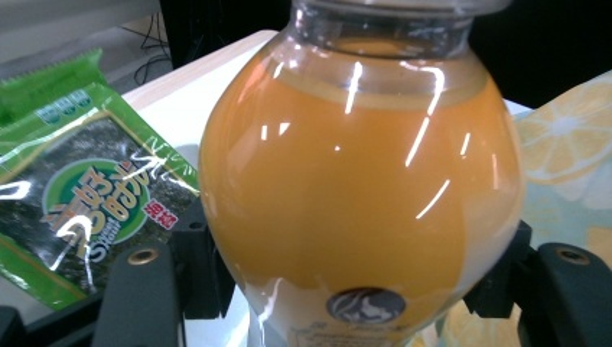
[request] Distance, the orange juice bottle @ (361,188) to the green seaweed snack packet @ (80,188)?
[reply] 7.1 inches
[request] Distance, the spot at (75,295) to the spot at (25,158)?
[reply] 2.9 inches
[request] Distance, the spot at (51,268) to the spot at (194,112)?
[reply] 8.3 inches
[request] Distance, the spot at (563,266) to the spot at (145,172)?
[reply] 8.1 inches
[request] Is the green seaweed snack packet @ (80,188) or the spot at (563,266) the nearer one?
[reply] the spot at (563,266)
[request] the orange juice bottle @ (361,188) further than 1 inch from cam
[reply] yes
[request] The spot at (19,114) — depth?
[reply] 6.4 inches
